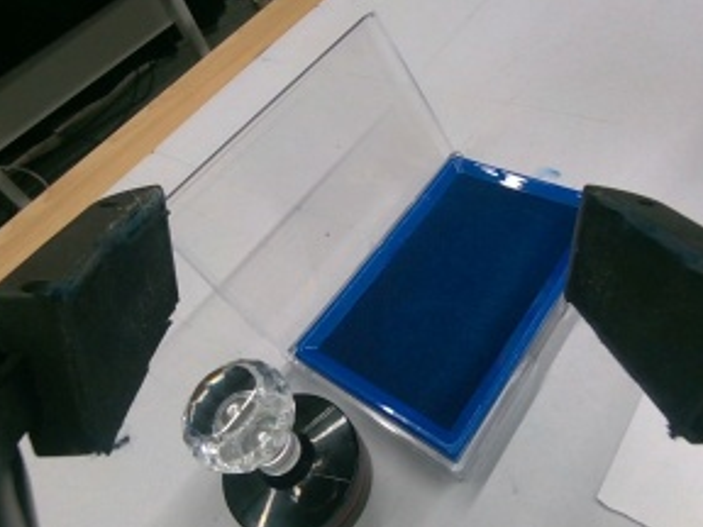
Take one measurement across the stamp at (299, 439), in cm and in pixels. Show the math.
Real size ~ 4.9 cm
Edge pixels: (226, 487), (341, 413)
Size in the image = sqrt((341 - 226)**2 + (487 - 413)**2) = 137 px
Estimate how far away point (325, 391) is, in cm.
22.9
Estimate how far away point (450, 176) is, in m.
0.266
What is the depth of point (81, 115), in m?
1.811
